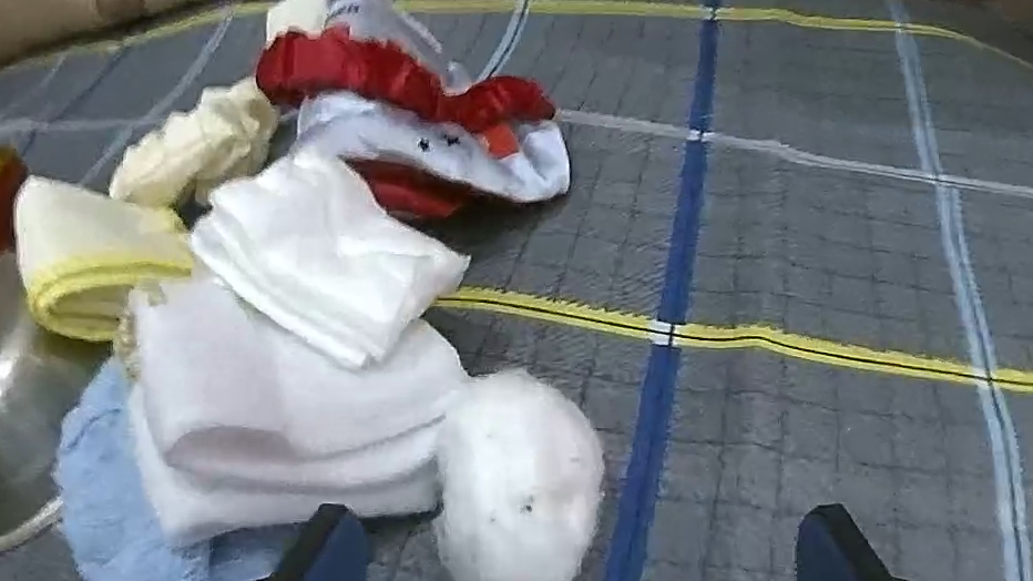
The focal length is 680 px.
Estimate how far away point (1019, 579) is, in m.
0.141
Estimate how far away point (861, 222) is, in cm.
23.6
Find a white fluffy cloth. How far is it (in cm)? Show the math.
Location: (519, 457)
Edge pixels: (443, 489), (601, 491)
Size in pixels = sqrt((601 - 443)^2 + (491 - 489)^2) = 158 px
Actual size: about 3.4 cm
Depth = focal length * actual size / size in pixels = 680 * 3.4 / 158 = 14.6 cm
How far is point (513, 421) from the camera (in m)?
0.145
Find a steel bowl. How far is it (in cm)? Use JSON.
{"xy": [2, 407], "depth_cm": 14.9}
